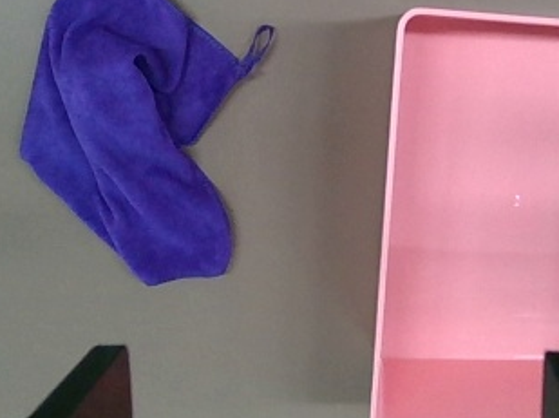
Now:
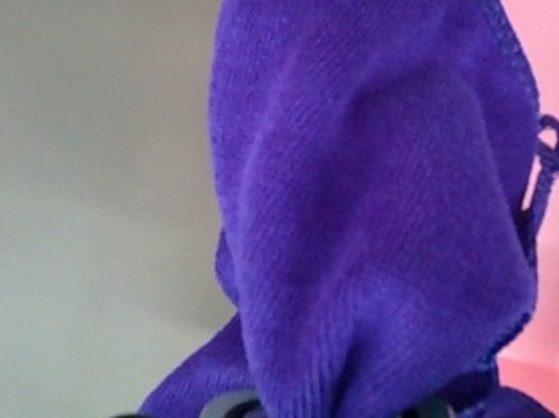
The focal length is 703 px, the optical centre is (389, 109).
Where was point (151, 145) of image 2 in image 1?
[247, 243]
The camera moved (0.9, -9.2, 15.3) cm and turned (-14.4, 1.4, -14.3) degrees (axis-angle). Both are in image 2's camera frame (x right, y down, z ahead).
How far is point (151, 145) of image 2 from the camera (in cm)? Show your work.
Match in image 1: (247, 243)
Lens distortion: small
Corrected for the turn = (247, 243) rotated by (14.4, -1.4, 14.3) degrees = (224, 26)
Shift in y = 26 - 145 = -119 px
Pixels from centre = 26 - 109 = -83 px
Depth = (focal length × move down - pixels from centre × move ahead) / shift = (703 × (-9.2) - (-83) × 15.3) / (-119) = (-6467.6 - (-1269.9)) / (-119) = -5197.7 / (-119) = 43.7 cm
